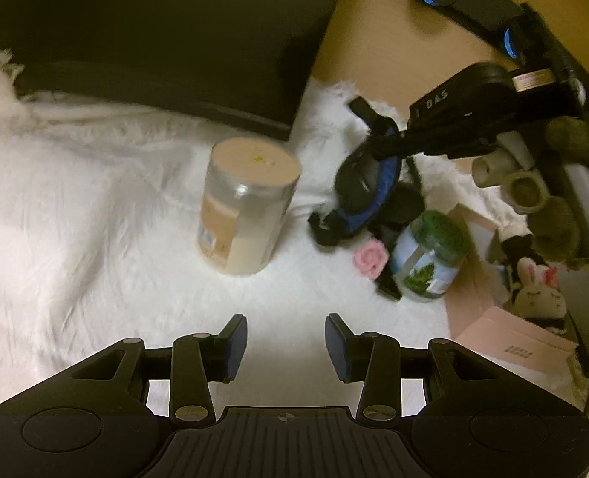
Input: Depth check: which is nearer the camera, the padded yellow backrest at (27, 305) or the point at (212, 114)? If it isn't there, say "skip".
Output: skip
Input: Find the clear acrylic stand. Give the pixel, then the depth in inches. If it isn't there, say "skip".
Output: skip
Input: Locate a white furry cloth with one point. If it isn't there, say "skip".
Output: (72, 219)
